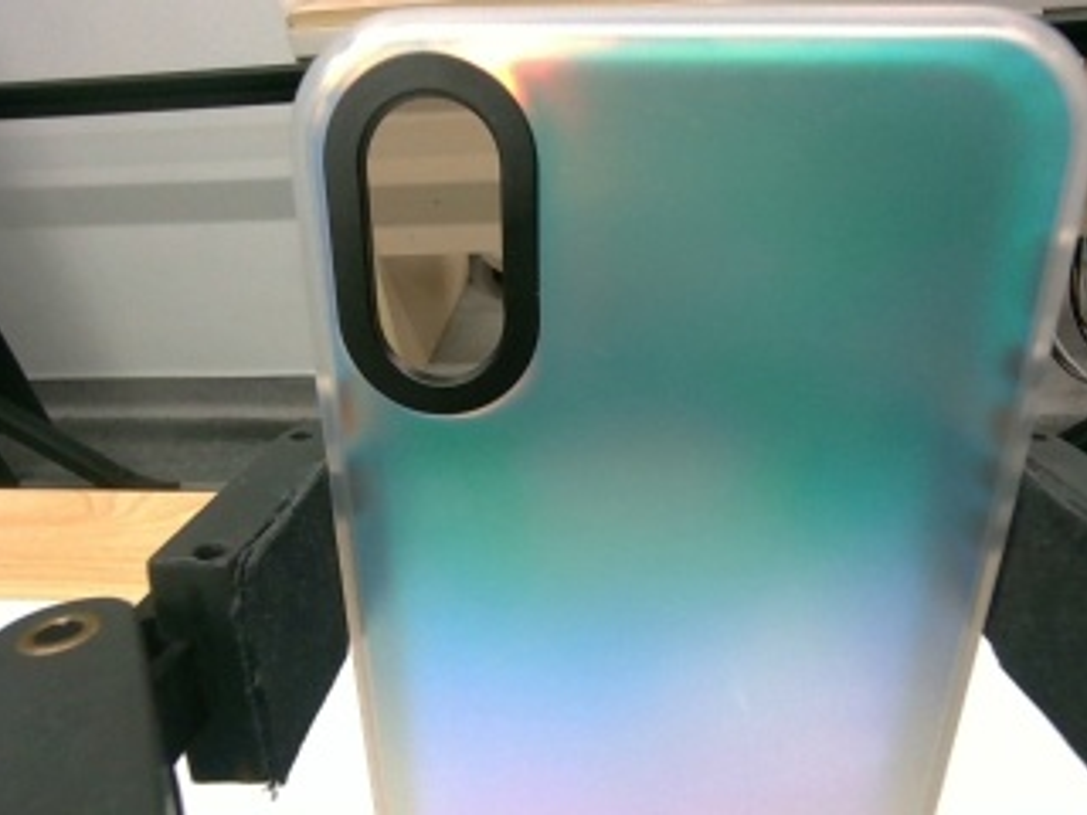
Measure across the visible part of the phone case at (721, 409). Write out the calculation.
Real size ≈ 7.1 cm
Endpoints: (324, 409), (1024, 409)
Apparent size = 1024 − 324 = 700 px
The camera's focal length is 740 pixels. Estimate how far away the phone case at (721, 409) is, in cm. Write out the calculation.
Depth = focal length × real size ÷ apparent size = 740 × 7.1 ÷ 700 = 7.5 cm
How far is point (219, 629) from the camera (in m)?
0.07
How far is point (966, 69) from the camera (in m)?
0.06
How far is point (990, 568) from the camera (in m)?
0.08
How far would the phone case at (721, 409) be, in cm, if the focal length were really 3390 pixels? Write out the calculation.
Depth = focal length × real size ÷ apparent size = 3390 × 7.1 ÷ 700 = 34.4 cm
